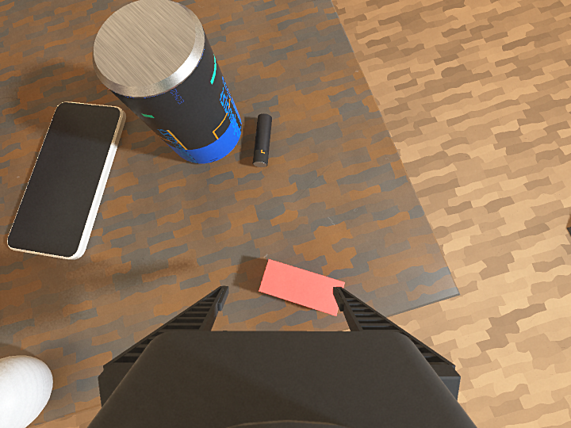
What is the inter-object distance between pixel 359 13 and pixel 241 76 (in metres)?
1.48

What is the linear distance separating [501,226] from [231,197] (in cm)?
126.8

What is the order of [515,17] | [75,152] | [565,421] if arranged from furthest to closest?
[515,17] > [565,421] > [75,152]

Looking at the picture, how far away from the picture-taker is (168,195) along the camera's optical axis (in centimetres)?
26.2

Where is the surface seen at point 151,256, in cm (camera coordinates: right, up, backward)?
(-12.4, -4.0, -25.0)

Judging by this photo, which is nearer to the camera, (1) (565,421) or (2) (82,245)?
(2) (82,245)

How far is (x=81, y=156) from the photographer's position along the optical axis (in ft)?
0.88

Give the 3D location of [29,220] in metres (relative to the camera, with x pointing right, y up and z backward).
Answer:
(-0.246, -0.006, -0.258)

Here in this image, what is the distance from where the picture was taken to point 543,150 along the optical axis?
1.16m

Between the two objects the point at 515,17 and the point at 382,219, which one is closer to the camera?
the point at 382,219

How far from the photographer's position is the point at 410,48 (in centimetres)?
132.0

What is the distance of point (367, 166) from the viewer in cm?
25.4

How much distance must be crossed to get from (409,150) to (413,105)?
234mm

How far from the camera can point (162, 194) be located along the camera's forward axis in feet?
0.86

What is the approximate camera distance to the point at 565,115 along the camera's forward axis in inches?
46.78

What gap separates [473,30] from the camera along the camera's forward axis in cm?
131.6

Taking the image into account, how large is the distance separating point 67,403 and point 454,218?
50.12 inches
